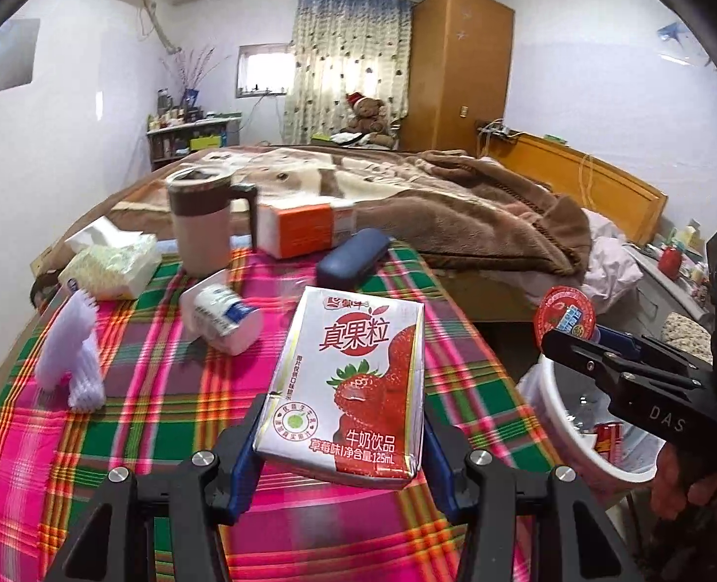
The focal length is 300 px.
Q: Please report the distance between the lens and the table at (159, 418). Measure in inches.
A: 7.5 inches
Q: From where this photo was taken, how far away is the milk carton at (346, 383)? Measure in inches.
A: 3.8 inches
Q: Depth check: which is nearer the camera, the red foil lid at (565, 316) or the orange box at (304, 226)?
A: The red foil lid
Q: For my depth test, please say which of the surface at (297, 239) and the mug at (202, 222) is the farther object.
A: The surface at (297, 239)
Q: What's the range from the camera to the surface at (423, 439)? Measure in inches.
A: 3.5 inches
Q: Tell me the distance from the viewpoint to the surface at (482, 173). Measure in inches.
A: 49.5 inches
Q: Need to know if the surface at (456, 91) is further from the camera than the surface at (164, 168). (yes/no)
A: Yes
